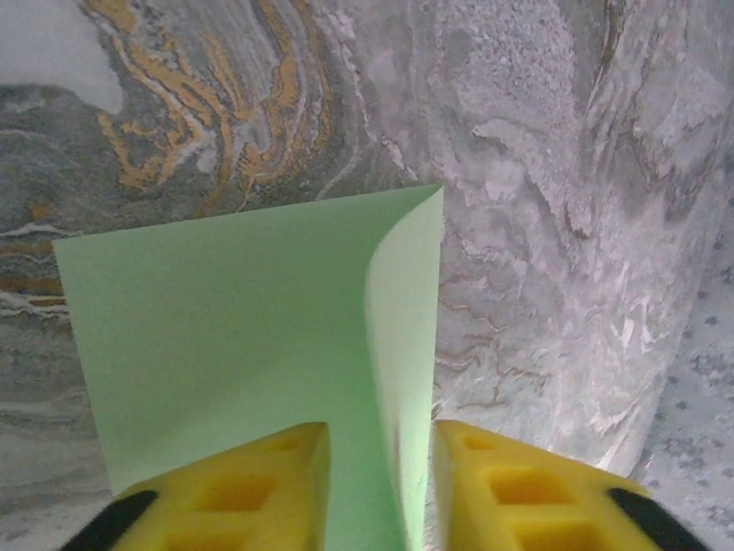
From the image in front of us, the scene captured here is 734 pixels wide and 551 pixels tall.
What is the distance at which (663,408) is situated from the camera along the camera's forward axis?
0.59 metres

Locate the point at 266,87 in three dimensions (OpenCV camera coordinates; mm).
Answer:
(-21, -37, 89)

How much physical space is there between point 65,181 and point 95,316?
0.02 metres

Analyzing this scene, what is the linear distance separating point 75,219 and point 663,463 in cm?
72.0

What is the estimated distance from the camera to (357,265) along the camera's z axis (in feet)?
0.37

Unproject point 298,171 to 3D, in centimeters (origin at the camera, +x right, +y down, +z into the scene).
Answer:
(-1.6, -2.3, 9.9)

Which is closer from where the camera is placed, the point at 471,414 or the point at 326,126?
the point at 326,126

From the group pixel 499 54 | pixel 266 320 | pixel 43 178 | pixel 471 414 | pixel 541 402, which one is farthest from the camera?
pixel 541 402

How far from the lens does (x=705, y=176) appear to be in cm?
36.5

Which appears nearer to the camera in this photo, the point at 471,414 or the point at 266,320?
the point at 266,320

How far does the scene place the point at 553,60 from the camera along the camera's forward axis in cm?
15.8

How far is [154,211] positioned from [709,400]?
680 millimetres

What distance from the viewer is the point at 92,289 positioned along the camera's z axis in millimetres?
76

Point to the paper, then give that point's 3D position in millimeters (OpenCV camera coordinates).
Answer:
[254,333], at (-26, 13, 99)

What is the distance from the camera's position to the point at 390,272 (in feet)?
0.41

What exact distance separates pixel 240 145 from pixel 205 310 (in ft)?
0.11

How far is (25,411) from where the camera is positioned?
0.07 meters

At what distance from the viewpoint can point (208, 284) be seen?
8.9 centimetres
